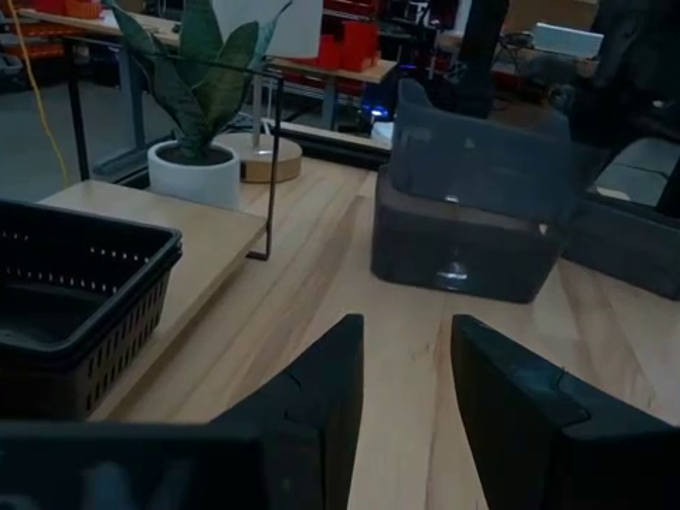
Checking: how far is the spot at <197, 43> from my camera right now?
Answer: 42.1cm
The spot at <574, 327> and the spot at <105, 449>: distance?
Answer: 48.5cm
The spot at <564, 349>: less than 20cm from camera? Write 1 for yes and 0 for no.
Answer: 0
Give me the direct distance from the spot at <284, 298> to the spot at <564, 349>.
Answer: 26.6cm
